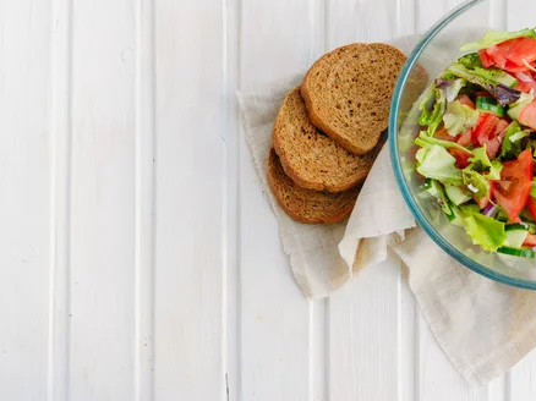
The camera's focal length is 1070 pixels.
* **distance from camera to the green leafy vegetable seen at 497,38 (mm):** 826
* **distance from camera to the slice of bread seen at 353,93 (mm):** 916
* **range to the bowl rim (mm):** 840
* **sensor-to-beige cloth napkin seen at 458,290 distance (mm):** 927
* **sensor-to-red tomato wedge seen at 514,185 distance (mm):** 810
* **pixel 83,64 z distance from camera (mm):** 960
